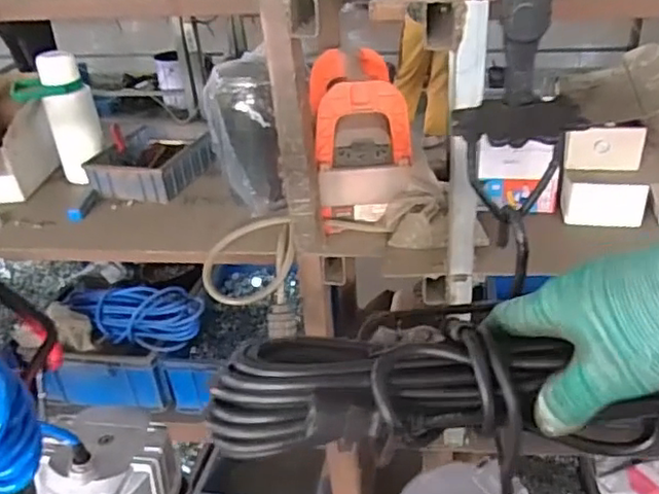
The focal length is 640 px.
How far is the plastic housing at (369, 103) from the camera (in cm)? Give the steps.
Opposite edges: (315, 124), (410, 124)
Real span ≈ 15.0 cm
Span in pixels = 410 − 315 = 95 px
Distance from the camera = focal length × real span ÷ span in pixels = 640 × 15.0 ÷ 95 = 101.1 cm
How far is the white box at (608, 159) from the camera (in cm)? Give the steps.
Opposite edges: (604, 127), (604, 227)
Real span ≈ 16.4 cm
Span in pixels = 227 − 127 = 100 px
Distance from the camera = focal length × real span ÷ span in pixels = 640 × 16.4 ÷ 100 = 105.0 cm
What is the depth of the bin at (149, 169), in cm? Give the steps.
Opposite edges: (86, 163), (206, 171)
Real span ≈ 24.8 cm
Span in pixels = √((206 − 86)² + (171 − 163)²) = 120 px
Distance from the camera = focal length × real span ÷ span in pixels = 640 × 24.8 ÷ 120 = 132.3 cm
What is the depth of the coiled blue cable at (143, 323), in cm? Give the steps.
Opposite edges: (65, 301), (204, 304)
Real span ≈ 29.1 cm
Span in pixels = √((204 − 65)² + (304 − 301)²) = 139 px
Distance from the camera = focal length × real span ÷ span in pixels = 640 × 29.1 ÷ 139 = 134.0 cm
